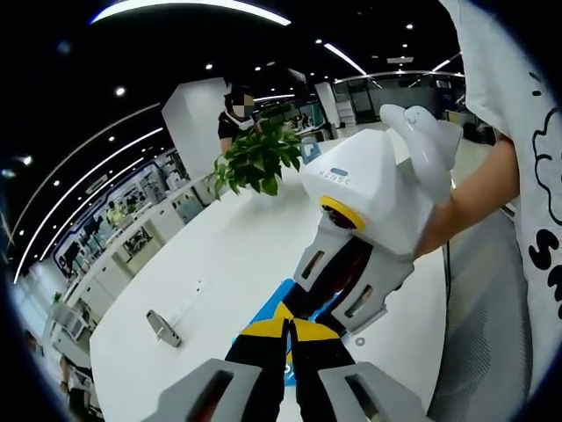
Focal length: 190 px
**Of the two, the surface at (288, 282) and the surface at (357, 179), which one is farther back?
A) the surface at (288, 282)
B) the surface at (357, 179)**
A

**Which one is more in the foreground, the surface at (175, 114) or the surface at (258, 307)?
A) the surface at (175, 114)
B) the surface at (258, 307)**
B

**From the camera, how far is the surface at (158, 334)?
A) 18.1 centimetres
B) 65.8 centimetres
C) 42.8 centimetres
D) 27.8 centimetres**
D

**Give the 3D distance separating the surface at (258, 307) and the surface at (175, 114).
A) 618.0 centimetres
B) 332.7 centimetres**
B

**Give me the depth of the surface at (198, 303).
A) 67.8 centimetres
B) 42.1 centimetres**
B

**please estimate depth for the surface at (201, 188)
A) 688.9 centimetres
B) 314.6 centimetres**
B

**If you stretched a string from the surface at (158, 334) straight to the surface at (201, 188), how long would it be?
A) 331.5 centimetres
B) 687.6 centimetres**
A

